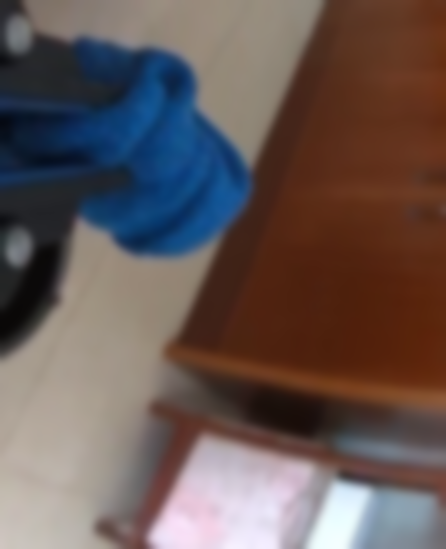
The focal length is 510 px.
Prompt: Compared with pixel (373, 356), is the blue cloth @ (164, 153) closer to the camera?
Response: Yes.

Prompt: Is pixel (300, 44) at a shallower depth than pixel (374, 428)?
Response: No.

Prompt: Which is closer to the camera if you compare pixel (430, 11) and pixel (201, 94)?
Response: Pixel (201, 94).

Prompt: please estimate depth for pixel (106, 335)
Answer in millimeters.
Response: 860 mm.

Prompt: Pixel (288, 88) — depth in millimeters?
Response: 1286 mm.

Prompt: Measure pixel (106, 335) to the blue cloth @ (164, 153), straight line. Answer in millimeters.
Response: 782 mm.

